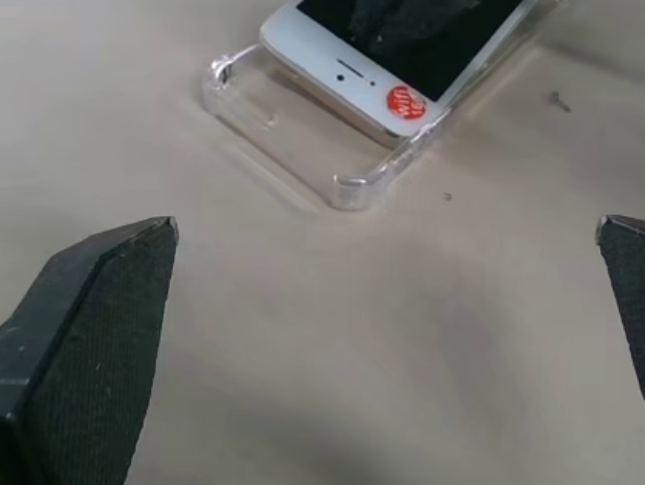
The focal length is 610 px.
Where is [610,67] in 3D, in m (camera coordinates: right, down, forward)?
(0.089, -0.054, 0.182)

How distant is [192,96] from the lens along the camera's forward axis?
6.76 inches

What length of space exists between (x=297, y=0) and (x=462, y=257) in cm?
8.9

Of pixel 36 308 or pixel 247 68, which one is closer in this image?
pixel 36 308

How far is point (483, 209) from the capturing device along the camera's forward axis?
0.158m

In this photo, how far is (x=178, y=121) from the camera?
0.167 m

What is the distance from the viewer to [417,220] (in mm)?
156

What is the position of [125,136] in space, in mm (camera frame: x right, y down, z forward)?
(-53, -29, 163)

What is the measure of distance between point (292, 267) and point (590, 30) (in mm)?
127

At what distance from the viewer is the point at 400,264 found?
0.148m

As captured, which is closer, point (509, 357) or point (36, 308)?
point (36, 308)

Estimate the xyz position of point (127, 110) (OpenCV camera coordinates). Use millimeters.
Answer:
(-54, -37, 168)

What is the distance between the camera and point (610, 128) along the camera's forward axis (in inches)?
6.74

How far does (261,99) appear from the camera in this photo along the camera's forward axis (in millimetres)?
172

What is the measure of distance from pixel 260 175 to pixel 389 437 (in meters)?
0.075

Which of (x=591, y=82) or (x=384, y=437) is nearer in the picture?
(x=384, y=437)

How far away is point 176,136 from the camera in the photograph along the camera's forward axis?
0.165 metres

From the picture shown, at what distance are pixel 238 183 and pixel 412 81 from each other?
55mm

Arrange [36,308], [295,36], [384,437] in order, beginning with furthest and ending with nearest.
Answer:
[295,36]
[384,437]
[36,308]

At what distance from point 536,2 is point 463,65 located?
0.036 meters

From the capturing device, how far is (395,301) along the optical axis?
0.465 ft

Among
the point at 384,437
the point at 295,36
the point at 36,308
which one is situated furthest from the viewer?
the point at 295,36
